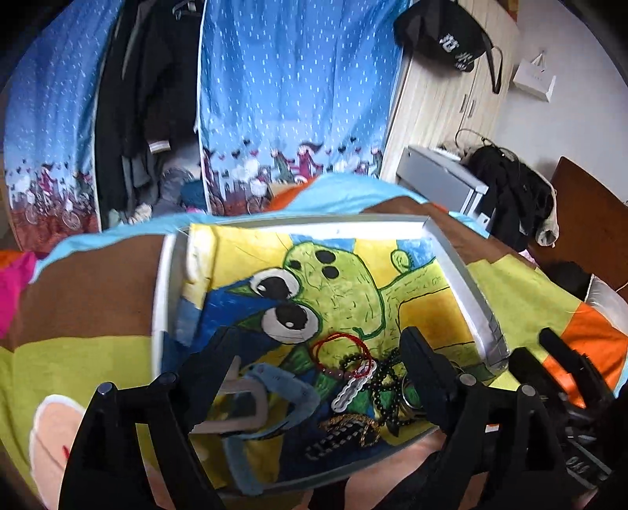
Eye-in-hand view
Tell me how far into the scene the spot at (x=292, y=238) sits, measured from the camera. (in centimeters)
28.0 cm

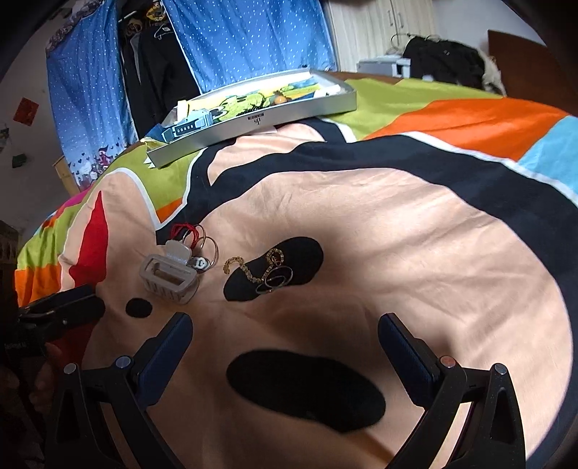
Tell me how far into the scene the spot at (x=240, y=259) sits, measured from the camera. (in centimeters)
23.6 cm

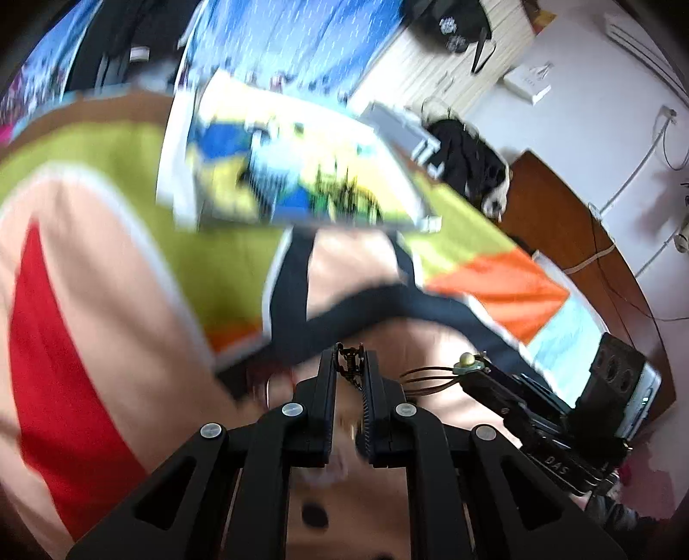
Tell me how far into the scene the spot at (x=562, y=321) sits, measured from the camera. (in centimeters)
40.6 cm

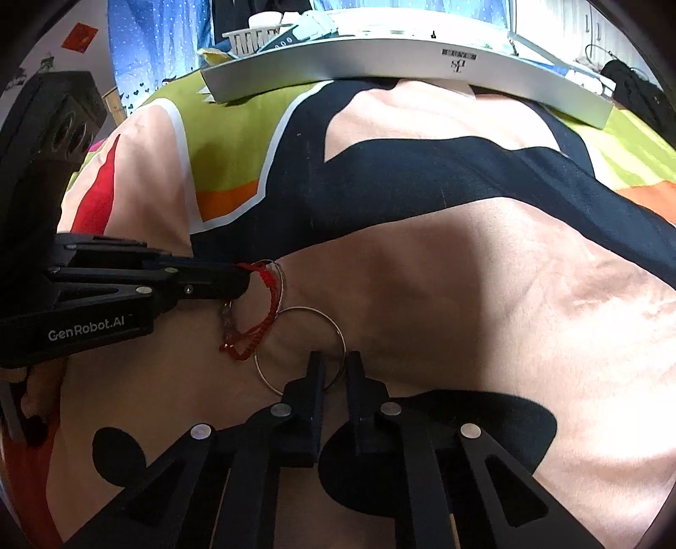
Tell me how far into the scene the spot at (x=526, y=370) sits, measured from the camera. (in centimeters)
8.0 cm

